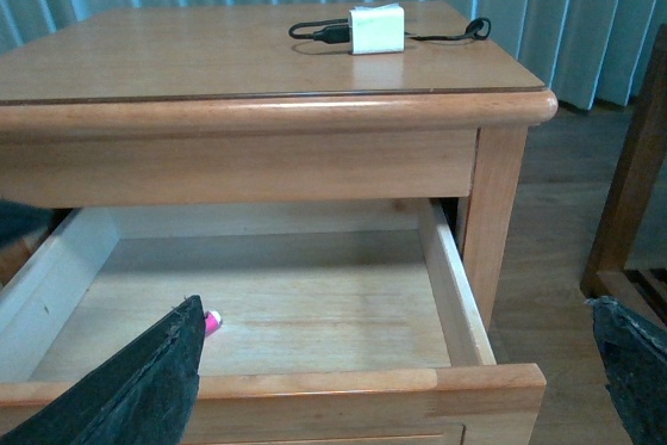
From the fingertips, the distance to the nightstand comes to 30.8 centimetres.
Looking down the gripper's axis, the fingertips are behind the white charger by 36.7 centimetres.
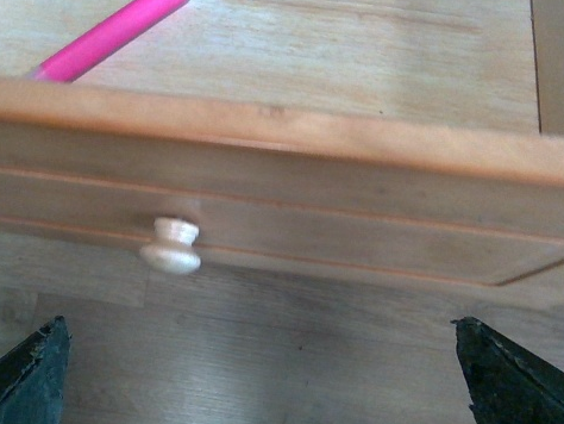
From the fingertips, the distance to the pink marker near (111, 30) comes to 21.6 centimetres.
Looking down the gripper's axis, the fingertips are behind the drawer near (334, 231) by 7.6 centimetres.
